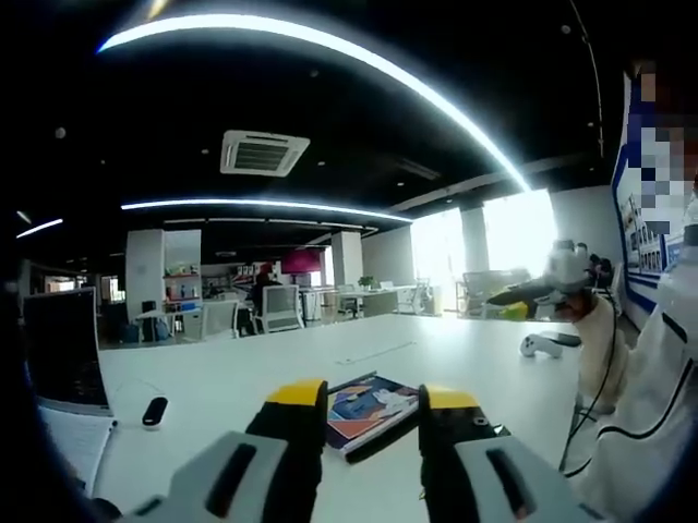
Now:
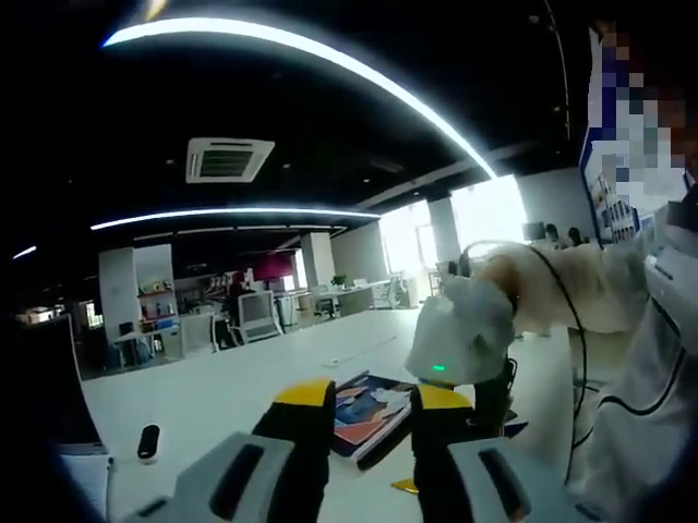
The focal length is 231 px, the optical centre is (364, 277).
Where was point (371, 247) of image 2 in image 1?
[401, 251]
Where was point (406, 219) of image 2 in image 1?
[438, 226]
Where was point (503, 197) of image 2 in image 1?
[535, 211]
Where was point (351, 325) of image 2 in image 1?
[371, 326]
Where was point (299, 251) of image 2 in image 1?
[329, 248]
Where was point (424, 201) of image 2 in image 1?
[457, 209]
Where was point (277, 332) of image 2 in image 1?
[298, 326]
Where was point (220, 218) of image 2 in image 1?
[252, 209]
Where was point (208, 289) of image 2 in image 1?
[235, 277]
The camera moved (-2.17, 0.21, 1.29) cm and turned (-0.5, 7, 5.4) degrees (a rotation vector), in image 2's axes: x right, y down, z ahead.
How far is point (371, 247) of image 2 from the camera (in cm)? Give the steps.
Same point in image 1: (401, 251)
Lens distortion: small
With the camera's turn undone = (401, 251) rotated by (0.5, -7, -5.4) degrees = (370, 247)
Shift in x = 370 - 371 = -1 px, too small to triangulate
Depth ≈ 528.0 cm
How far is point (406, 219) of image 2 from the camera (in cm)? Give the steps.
Same point in image 1: (438, 226)
Lens distortion: small
With the camera's turn undone = (438, 226) rotated by (0.5, -7, -5.4) degrees = (403, 220)
Shift in x = 403 - 406 = -3 px, too small to triangulate
Depth ≈ 486.8 cm
